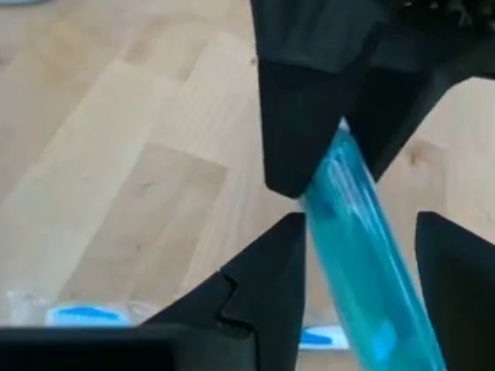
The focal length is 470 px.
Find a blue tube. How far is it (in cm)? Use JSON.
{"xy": [380, 308], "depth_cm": 11.5}
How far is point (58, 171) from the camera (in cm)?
24.0
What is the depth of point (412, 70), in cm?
15.5
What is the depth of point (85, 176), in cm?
24.2
